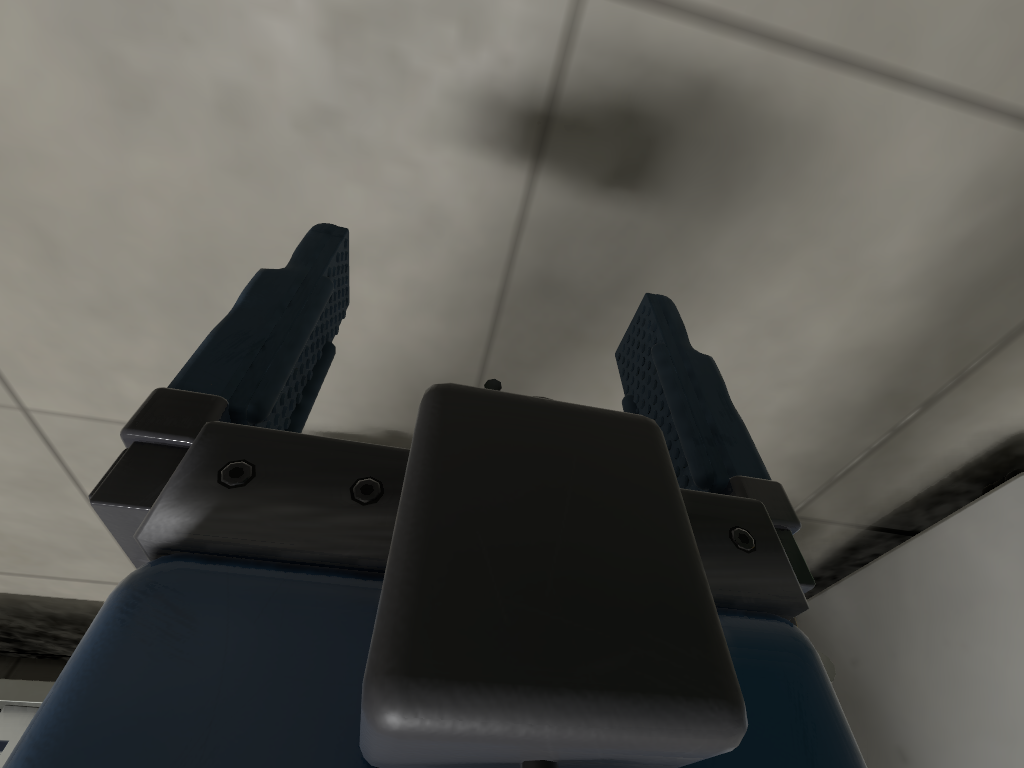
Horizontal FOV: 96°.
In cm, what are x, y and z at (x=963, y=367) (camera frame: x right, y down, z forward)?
(37.7, -1.4, 38.8)

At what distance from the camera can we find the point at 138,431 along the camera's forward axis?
0.075 meters

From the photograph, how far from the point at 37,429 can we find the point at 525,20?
558 mm

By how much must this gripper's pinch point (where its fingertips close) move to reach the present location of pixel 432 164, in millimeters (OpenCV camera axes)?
(-42, -102, 122)

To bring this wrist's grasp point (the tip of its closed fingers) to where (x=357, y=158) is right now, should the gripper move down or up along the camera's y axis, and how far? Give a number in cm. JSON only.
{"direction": "up", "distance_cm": 10.5}

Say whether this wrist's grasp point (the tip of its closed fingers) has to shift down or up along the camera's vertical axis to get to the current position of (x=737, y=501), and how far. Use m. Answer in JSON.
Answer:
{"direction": "down", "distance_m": 0.050}

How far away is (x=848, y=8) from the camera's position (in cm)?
22.7

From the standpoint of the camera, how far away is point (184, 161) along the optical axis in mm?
277

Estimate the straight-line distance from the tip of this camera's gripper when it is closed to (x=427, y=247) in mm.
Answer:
179

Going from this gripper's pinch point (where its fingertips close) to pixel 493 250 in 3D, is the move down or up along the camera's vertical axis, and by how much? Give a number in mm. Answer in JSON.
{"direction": "up", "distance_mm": 62}

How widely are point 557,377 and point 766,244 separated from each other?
0.591ft

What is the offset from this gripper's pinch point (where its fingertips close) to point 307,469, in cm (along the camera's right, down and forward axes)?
(-2.5, 4.1, -8.8)

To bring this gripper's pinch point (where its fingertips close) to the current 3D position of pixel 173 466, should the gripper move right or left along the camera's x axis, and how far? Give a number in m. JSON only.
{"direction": "left", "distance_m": 0.049}

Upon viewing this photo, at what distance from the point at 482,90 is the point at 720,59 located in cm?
12.5

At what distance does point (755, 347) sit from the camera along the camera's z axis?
37.4cm

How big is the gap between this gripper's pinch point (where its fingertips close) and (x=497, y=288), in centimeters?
18.5

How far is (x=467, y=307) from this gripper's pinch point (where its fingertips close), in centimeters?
19.6

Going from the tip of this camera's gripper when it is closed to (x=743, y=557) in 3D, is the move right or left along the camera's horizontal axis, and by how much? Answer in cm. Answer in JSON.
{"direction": "right", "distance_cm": 4.2}

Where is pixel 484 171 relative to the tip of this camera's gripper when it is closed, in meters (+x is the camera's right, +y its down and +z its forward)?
(-0.011, -0.099, 0.125)

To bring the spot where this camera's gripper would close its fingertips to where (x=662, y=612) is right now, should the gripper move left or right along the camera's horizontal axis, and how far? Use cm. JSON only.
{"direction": "right", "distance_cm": 1.9}
